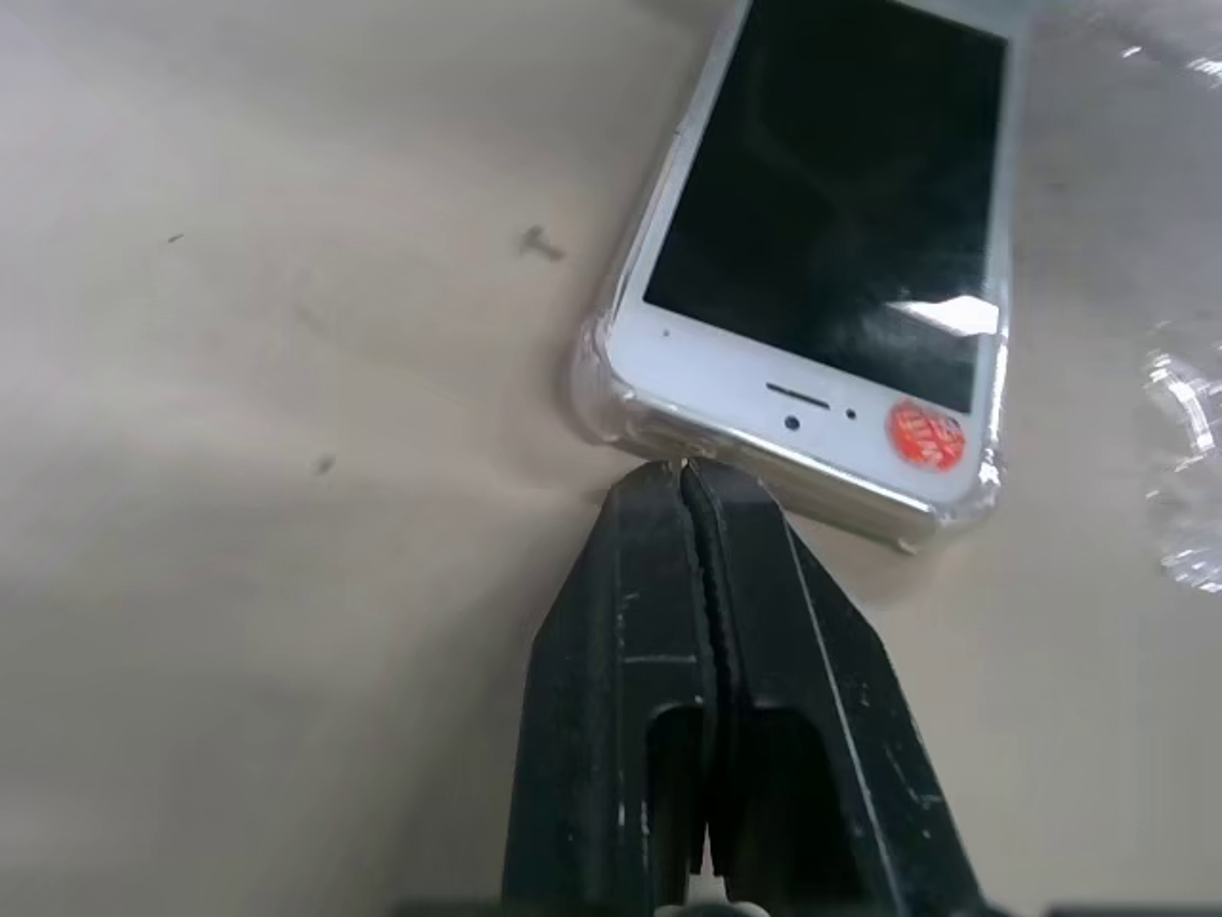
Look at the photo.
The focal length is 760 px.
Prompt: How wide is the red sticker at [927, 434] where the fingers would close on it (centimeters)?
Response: Best guess: 1.1 cm.

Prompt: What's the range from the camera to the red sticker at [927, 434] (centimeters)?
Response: Looks like 10.6 cm.

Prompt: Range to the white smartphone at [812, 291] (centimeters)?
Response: I'd estimate 11.3 cm.

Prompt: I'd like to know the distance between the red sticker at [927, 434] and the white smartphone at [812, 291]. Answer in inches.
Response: I'd say 1.1 in.

